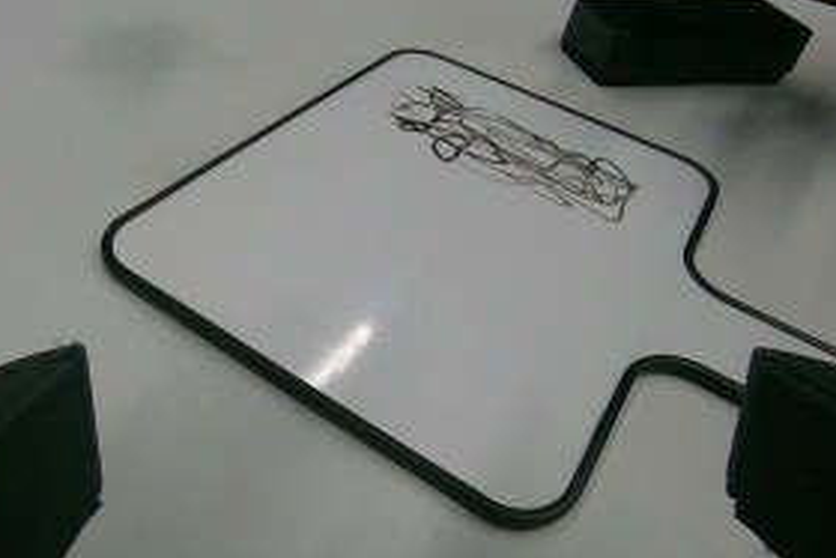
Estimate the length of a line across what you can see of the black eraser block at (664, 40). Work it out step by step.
True span ≈ 12.6 cm
Edge pixels: (562, 40), (807, 40)
Span in the image = 807 − 562 = 245 px
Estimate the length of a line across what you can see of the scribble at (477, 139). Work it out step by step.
True span ≈ 10.3 cm
Edge pixels: (396, 105), (624, 202)
Span in the image = √((624 − 396)² + (202 − 105)²) = 248 px
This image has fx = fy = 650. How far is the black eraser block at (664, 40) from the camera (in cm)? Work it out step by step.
Depth = focal length × true span / span in the image = 650 × 12.6 / 245 = 33.4 cm
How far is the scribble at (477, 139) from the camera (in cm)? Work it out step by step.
Depth = focal length × true span / span in the image = 650 × 10.3 / 248 = 27.0 cm
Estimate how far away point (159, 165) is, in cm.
24.2
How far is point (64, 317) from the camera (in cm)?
18.9
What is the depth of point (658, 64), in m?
0.323
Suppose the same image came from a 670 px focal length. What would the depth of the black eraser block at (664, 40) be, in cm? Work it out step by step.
Depth = focal length × true span / span in the image = 670 × 12.6 / 245 = 34.5 cm
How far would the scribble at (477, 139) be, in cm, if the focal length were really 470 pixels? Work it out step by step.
Depth = focal length × true span / span in the image = 470 × 10.3 / 248 = 19.5 cm
